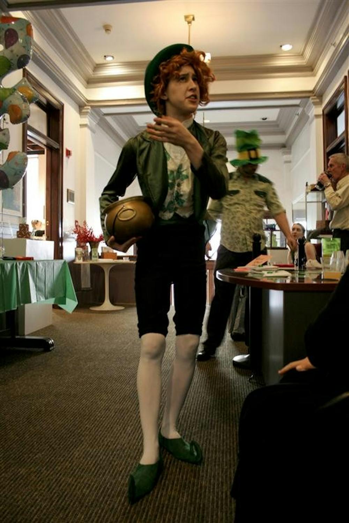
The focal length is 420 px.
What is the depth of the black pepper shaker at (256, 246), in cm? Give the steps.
Endpoints: (255, 233), (256, 258)
Real size ≈ 16.0 cm
Apparent size = √((256 − 255)² + (258 − 233)²) = 25 px
Depth = focal length × real size / apparent size = 420 × 16.0 / 25 = 268.8 cm
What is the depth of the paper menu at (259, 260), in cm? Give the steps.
Endpoints: (246, 267), (268, 255)
Real size ≈ 13.9 cm
Apparent size = √((268 − 246)² + (267 − 255)²) = 25 px
Depth = focal length × real size / apparent size = 420 × 13.9 / 25 = 233.5 cm
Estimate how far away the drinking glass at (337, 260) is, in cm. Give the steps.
Endpoints: (341, 251), (341, 273)
Real size ≈ 10.3 cm
Apparent size = 273 − 251 = 22 px
Depth = focal length × real size / apparent size = 420 × 10.3 / 22 = 196.6 cm
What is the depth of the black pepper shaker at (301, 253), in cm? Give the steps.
Endpoints: (303, 236), (300, 269)
Real size ≈ 18.7 cm
Apparent size = √((303 − 300)² + (269 − 236)²) = 33 px
Depth = focal length × real size / apparent size = 420 × 18.7 / 33 = 238.0 cm
